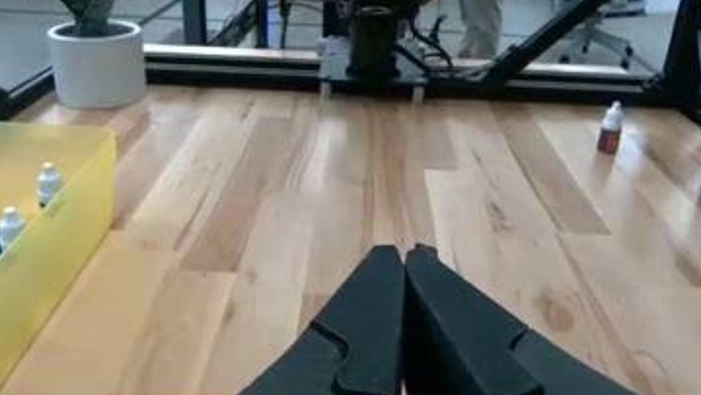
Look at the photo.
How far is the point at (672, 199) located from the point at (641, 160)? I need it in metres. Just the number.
0.090
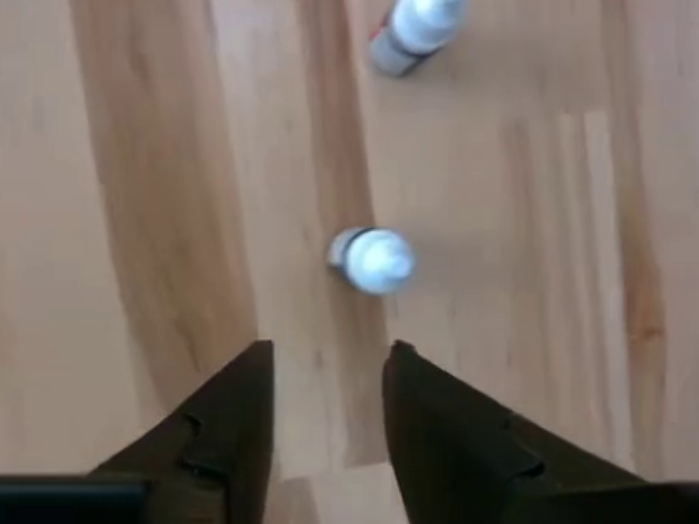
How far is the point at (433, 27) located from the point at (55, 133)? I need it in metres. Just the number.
0.118
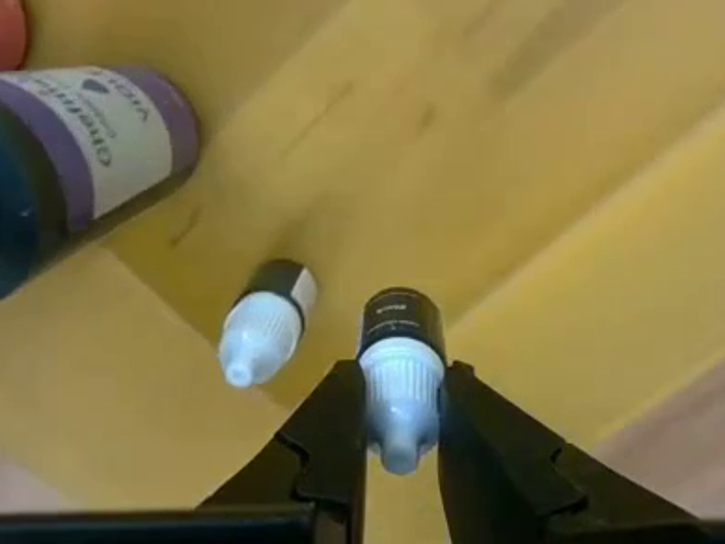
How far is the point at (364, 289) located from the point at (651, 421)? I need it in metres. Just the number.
0.096
